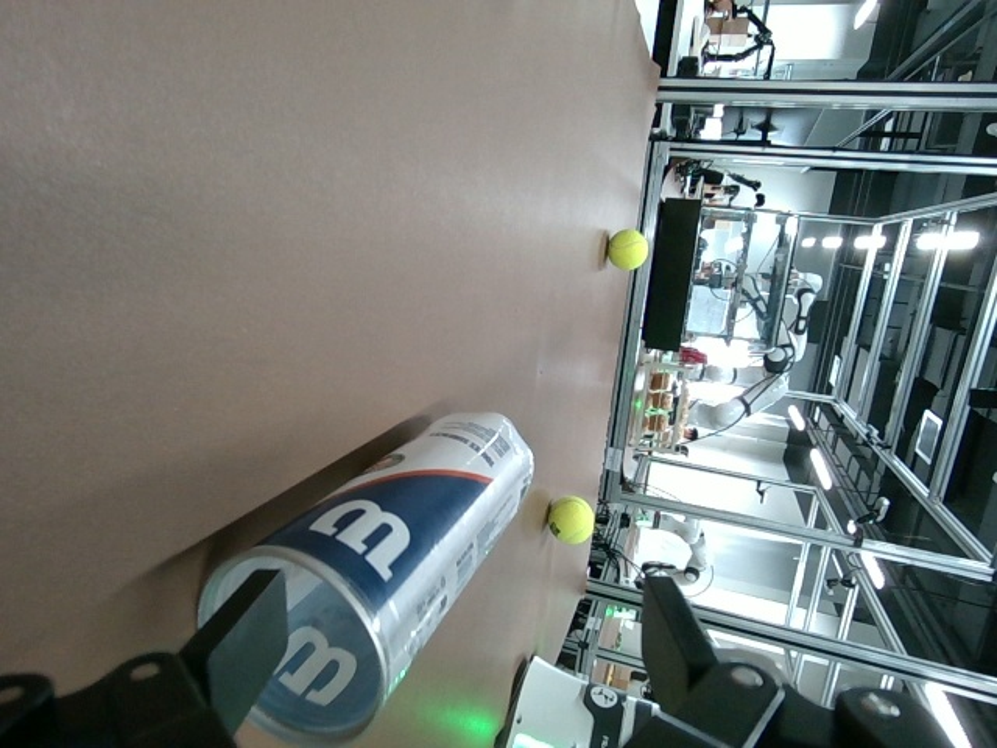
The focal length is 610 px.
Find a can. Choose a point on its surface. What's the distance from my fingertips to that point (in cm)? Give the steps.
Where the fingertips would meet: at (465, 609), depth ≈ 16.4 cm
Can: at (376, 564), depth ≈ 22.1 cm
Forward = object depth − fingertip depth = 22.1 − 16.4 = 5.7 cm
Right of the fingertips ≈ -3.6 cm
Down from the fingertips ≈ 0.5 cm
Distance = √(forward² + right² + down²) = √(5.7² + (-3.6)² + 0.5²) = 6.8 cm
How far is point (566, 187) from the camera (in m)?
0.660
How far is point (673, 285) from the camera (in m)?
1.959
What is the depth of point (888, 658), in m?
1.329
